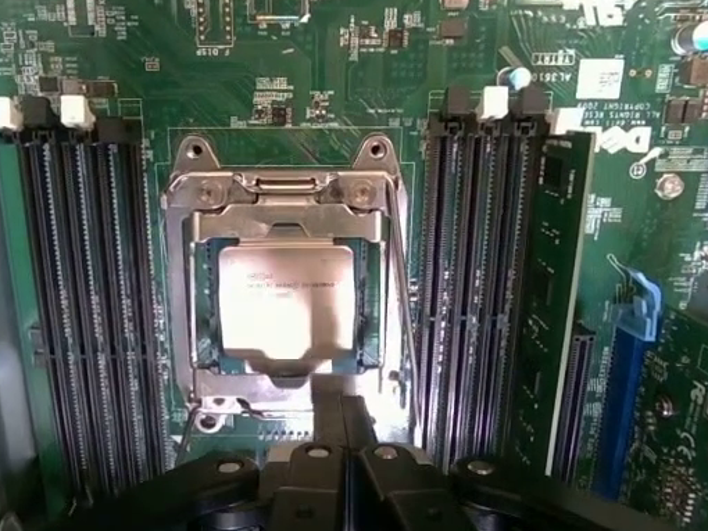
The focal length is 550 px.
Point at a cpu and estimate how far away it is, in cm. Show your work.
Pixel: (283, 300)
Endpoints: (217, 302), (354, 302)
Apparent span = 354 − 217 = 137 px
Physical span ≈ 4.3 cm
Depth = focal length × physical span ÷ apparent span = 550 × 4.3 ÷ 137 = 17.3 cm
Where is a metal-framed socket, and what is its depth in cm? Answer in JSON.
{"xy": [188, 198], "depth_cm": 16.7}
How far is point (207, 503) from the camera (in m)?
0.09
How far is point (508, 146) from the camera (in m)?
0.17
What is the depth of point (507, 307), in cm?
17.8
